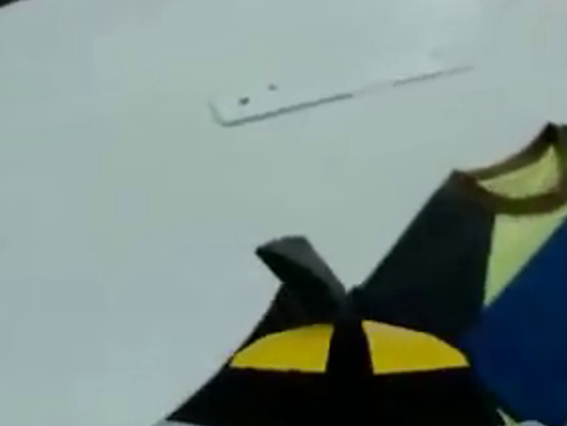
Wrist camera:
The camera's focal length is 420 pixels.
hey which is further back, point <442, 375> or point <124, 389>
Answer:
point <124, 389>
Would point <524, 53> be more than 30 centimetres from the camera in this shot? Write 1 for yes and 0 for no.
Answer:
1
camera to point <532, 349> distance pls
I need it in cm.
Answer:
~21 centimetres
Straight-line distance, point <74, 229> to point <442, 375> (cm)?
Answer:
~30 centimetres
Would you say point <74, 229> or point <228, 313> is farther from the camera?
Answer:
point <74, 229>
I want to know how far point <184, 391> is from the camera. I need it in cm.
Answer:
~23 centimetres
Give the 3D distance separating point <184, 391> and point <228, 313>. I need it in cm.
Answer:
~6 centimetres
